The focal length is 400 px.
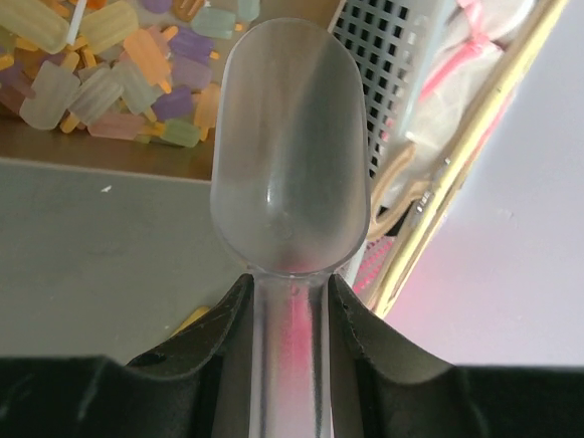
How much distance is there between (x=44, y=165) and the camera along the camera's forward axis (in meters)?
0.140

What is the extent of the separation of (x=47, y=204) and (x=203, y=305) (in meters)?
0.201

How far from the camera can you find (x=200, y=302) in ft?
1.246

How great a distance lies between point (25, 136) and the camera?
159 mm

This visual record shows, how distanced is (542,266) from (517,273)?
0.034 m

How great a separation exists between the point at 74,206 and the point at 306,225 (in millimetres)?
153

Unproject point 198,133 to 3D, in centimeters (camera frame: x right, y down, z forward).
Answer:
(-6.0, -5.5, 25.8)

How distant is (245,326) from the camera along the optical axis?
0.103m

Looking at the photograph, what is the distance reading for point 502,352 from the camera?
1.837 ft

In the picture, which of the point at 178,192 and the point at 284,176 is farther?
the point at 178,192

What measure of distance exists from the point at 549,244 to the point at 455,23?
329 mm

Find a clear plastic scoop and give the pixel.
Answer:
(289, 145)

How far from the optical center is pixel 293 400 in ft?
0.403

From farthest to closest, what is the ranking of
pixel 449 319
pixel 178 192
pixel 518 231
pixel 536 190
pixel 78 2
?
pixel 449 319
pixel 518 231
pixel 536 190
pixel 178 192
pixel 78 2

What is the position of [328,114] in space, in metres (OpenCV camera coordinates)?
(0.013, -0.039, 0.146)

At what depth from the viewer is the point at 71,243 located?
0.236m

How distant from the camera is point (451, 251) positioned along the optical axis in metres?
0.563

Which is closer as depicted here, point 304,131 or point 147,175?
point 304,131
